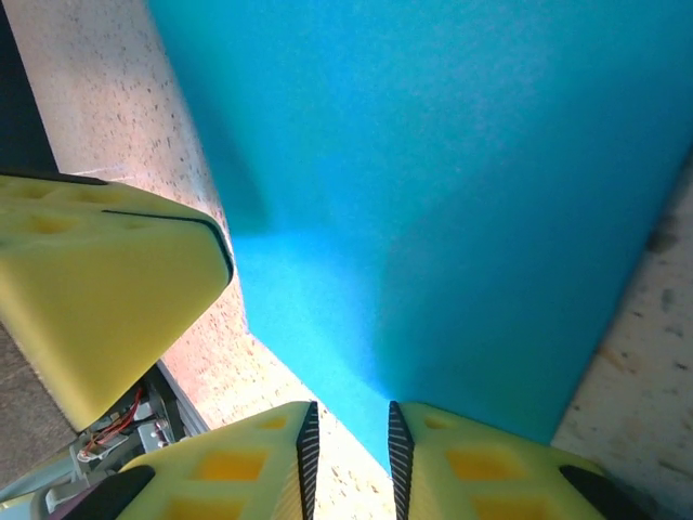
| depth at the spot at x=652, y=454 | 6 centimeters |
| depth of the spot at x=164, y=233 | 8 centimeters |
| farther object (the spot at x=166, y=153 | the spot at x=407, y=144) | the spot at x=166, y=153 |
